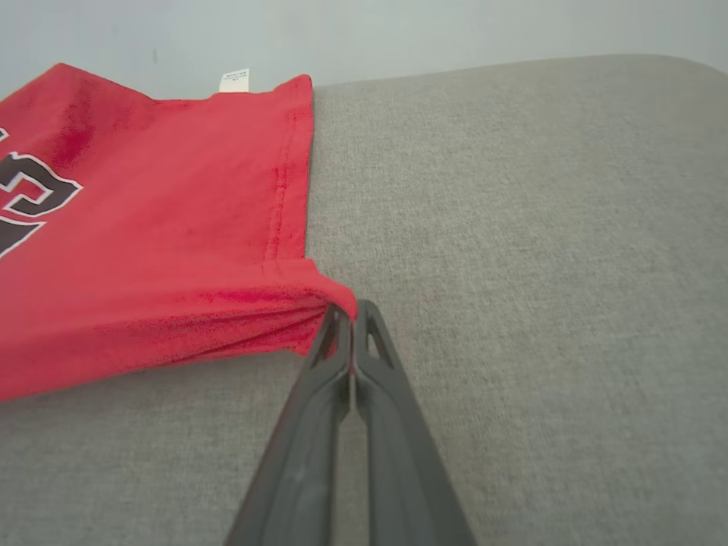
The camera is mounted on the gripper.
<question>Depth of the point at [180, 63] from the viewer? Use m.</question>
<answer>~0.45 m</answer>
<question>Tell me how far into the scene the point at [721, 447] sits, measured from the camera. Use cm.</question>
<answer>~11 cm</answer>
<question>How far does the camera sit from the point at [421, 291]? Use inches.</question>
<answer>~6 in</answer>
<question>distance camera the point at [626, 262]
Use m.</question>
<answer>~0.15 m</answer>
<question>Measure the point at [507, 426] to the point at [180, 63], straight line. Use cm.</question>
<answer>~53 cm</answer>
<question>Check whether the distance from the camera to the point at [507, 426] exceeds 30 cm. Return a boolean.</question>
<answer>False</answer>
